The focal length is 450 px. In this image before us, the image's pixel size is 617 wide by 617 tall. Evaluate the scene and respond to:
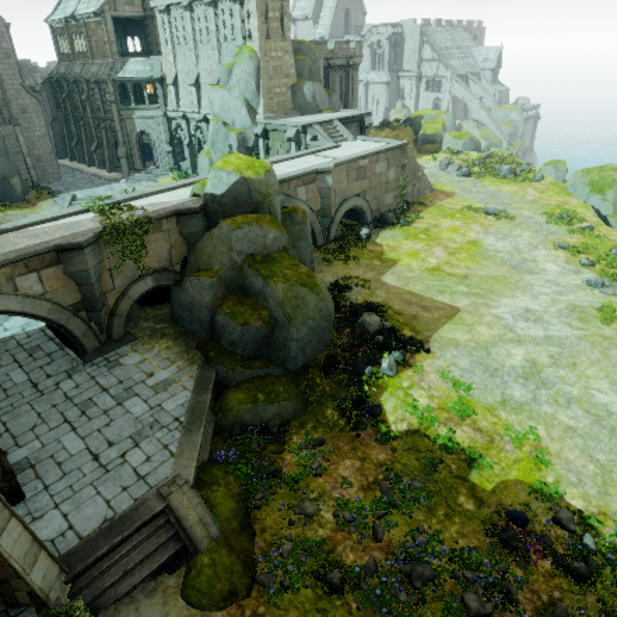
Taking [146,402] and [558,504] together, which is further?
[146,402]

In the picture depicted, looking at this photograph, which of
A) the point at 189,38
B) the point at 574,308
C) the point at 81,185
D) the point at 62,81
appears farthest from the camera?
the point at 62,81

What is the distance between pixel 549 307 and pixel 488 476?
396 inches

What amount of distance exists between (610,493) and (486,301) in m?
9.50

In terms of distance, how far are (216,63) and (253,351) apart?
2871 cm

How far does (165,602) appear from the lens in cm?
1128

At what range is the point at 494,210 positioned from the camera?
103 ft

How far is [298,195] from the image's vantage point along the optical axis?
24788 mm

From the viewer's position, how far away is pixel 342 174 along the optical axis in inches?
1064

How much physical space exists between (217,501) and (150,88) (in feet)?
204

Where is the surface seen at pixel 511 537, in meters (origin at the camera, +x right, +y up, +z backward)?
(5.29, -5.96, -12.21)

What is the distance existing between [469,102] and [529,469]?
64.8 metres

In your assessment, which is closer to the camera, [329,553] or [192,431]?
[329,553]

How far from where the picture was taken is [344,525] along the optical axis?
1305 cm

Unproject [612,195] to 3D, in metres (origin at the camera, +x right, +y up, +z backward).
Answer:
(22.16, 8.40, -32.90)

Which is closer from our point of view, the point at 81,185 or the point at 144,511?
the point at 144,511

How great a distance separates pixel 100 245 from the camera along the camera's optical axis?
17.3 m

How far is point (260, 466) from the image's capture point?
1484 cm

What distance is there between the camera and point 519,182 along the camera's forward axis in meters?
37.6

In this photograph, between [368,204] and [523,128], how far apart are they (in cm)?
5047

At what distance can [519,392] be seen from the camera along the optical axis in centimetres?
1651

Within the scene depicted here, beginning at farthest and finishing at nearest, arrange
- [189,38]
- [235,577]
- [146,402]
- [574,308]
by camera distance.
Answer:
1. [189,38]
2. [574,308]
3. [146,402]
4. [235,577]

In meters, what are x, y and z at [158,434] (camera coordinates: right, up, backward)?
(-4.90, -4.05, -14.71)
